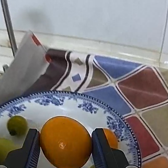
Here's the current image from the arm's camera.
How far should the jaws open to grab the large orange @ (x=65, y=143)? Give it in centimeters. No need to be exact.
4
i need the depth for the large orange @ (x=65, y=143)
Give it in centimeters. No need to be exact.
11
